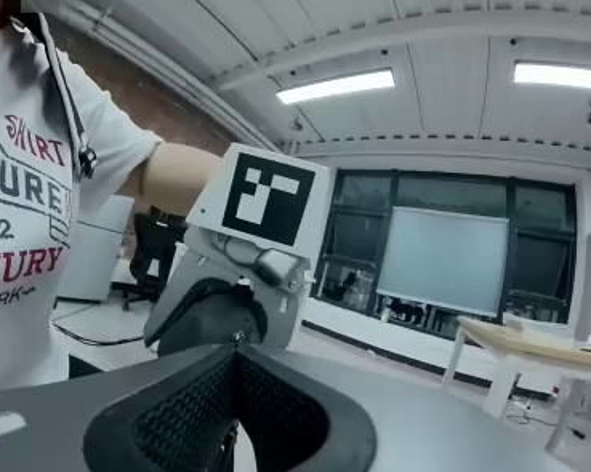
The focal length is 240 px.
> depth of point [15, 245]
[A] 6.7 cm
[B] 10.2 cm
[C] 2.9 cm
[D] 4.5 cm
B
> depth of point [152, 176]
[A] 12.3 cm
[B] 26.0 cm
B
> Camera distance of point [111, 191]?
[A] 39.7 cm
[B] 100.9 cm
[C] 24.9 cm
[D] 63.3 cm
C
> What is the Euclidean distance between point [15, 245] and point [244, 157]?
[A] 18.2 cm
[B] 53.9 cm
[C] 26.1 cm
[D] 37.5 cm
A
